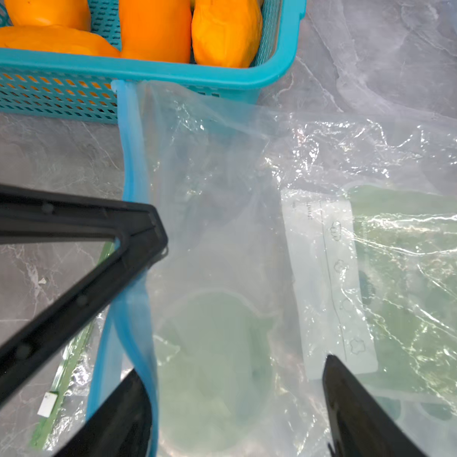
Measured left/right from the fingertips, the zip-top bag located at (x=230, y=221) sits 1.1 cm to the left.
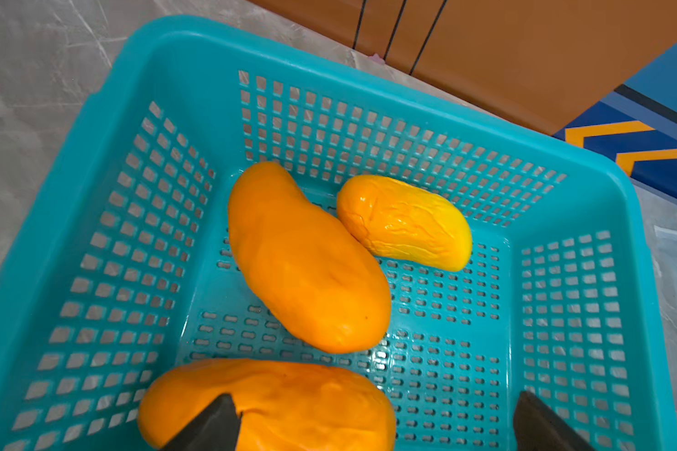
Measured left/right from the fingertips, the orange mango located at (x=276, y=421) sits 5.4 cm to the left.
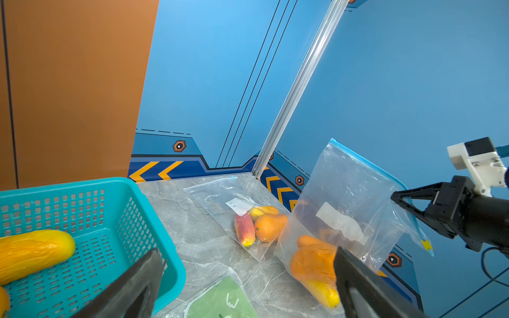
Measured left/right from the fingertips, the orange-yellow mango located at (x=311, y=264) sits 13.7 cm to the right.
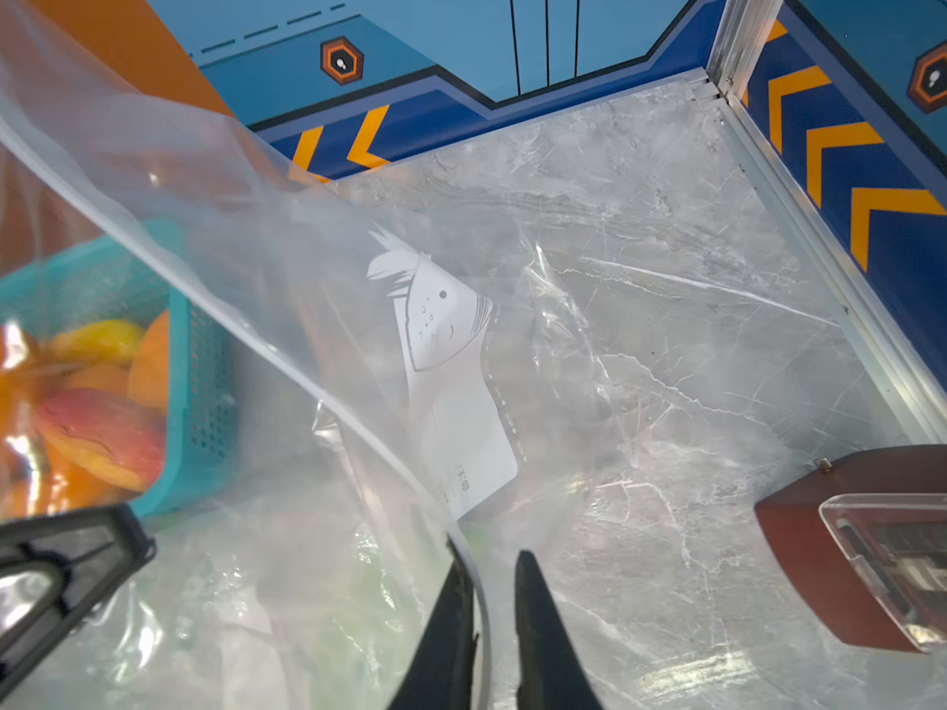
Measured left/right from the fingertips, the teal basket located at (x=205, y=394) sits 24.2 cm to the left.
